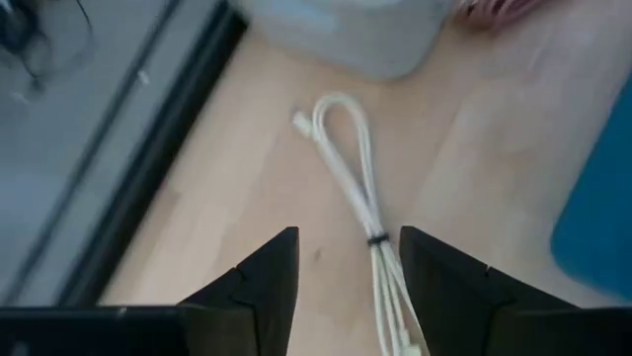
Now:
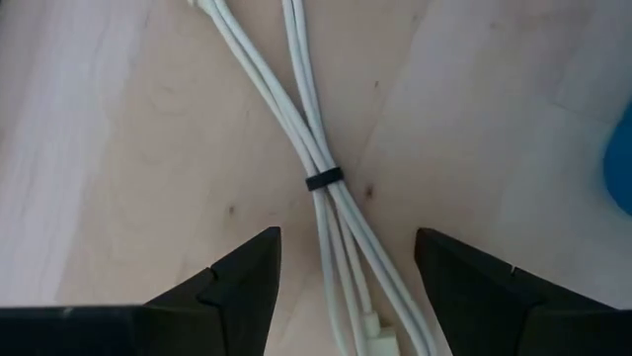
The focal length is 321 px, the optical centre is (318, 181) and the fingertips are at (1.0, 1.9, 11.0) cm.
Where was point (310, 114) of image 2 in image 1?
[369, 192]
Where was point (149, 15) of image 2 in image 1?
[279, 135]
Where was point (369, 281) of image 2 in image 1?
[402, 308]
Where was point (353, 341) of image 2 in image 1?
[392, 352]
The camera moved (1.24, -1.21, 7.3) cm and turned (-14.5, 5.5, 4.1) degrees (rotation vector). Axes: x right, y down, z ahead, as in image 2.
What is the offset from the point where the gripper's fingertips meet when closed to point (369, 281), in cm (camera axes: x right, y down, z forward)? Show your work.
Match in image 1: (402, 308)
Lens distortion: small
With the camera's turn undone = (402, 308) rotated by (14.5, -5.5, -4.1) degrees = (371, 215)
Disparity in y = 215 - 281 = -66 px
Pixels from centre = 215 - 181 = 34 px
Depth = (focal length * move down - pixels from centre * move ahead) / disparity = (321 * (-1.21) - 34 * 7.3) / (-66) = (-388.41 - 248.2) / (-66) = -636.61 / (-66) = 9.6 cm
Right of the camera = (x - centre x) * depth / focal length = (369 - 318) * 9.6 / 321 = 1.5 cm
Down from the camera = (y - centre y) * depth / focal length = (281 - 181) * 9.6 / 321 = 3.0 cm
Offset = (right, down, depth) - fingertips = (1.5, 3.0, 9.6) - (1.0, 1.9, 11.0) = (0.5, 1.1, -1.4) cm
Would the fingertips close on that exact spot? yes
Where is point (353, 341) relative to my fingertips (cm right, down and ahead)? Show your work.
Match in image 1: (392, 352)
Lens distortion: small
With the camera's turn undone = (392, 352) rotated by (14.5, -5.5, -4.1) degrees = (363, 252)
Disparity in y = 252 - 341 = -89 px
Pixels from centre = 252 - 181 = 71 px
Depth = (focal length * move down - pixels from centre * move ahead) / disparity = (321 * (-1.21) - 71 * 7.3) / (-89) = (-388.41 - 518.3) / (-89) = -906.71 / (-89) = 10.2 cm
Right of the camera = (x - centre x) * depth / focal length = (353 - 318) * 10.2 / 321 = 1.1 cm
Down from the camera = (y - centre y) * depth / focal length = (341 - 181) * 10.2 / 321 = 5.1 cm
Offset = (right, down, depth) - fingertips = (1.1, 5.1, 10.2) - (1.0, 1.9, 11.0) = (0.1, 3.2, -0.8) cm
Would the fingertips close on that exact spot? no
